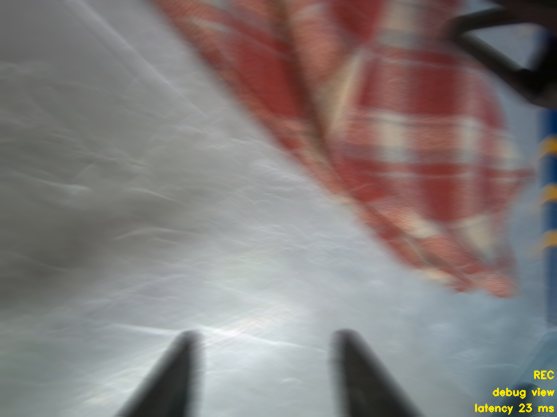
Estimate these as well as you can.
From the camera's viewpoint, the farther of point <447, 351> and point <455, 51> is point <447, 351>.
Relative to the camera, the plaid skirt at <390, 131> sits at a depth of 21.8 cm.
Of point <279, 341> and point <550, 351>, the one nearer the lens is point <279, 341>.
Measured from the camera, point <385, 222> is 22.0 cm away.
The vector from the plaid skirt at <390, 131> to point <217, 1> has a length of 15.6 cm.
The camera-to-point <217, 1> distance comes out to 14.7 cm.
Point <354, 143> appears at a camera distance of 20.0 cm.
